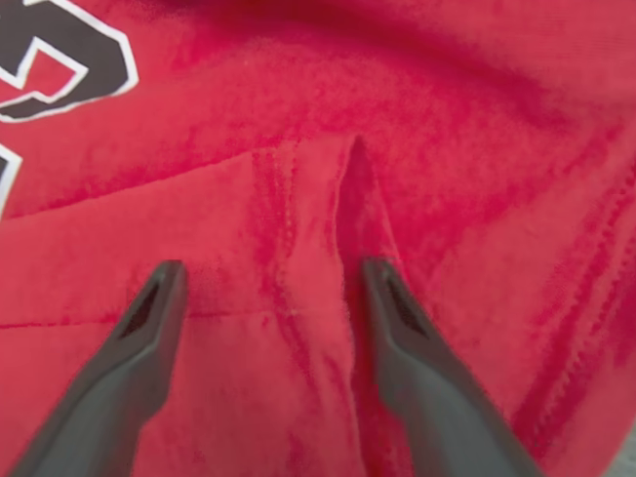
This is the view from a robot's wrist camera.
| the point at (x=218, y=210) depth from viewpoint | 11 centimeters. |
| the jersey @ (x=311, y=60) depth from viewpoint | 12 centimeters. |
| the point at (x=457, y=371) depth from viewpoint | 8 centimeters. |
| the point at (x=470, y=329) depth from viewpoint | 11 centimeters. |
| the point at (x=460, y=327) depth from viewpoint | 11 centimeters. |
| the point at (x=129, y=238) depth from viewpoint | 11 centimeters. |
